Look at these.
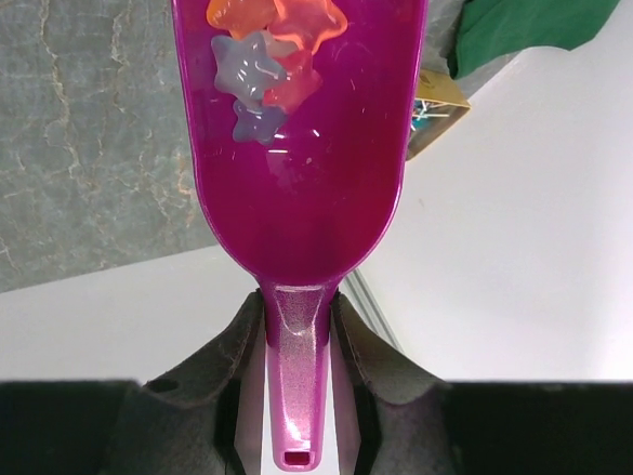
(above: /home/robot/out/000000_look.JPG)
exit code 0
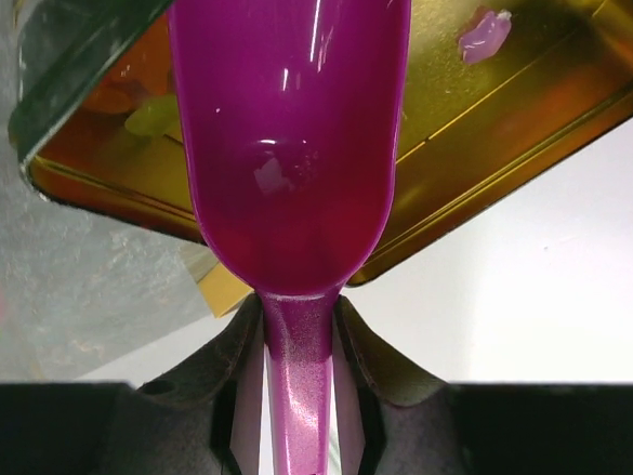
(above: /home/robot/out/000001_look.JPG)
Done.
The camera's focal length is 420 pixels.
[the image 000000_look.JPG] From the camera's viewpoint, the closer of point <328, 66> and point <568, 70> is point <328, 66>.
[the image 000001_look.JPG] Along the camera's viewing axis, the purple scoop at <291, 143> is 111 millimeters out.
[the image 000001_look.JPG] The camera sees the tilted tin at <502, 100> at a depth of 203 millimeters.
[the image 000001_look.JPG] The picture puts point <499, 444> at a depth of 31 millimeters.
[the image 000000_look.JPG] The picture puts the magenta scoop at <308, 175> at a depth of 115 millimeters.
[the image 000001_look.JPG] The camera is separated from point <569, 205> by 529 millimeters.
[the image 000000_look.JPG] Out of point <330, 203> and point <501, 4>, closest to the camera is point <330, 203>.
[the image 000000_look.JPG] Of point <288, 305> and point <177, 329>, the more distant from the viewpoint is point <177, 329>.
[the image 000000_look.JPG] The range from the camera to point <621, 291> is 559 millimeters.
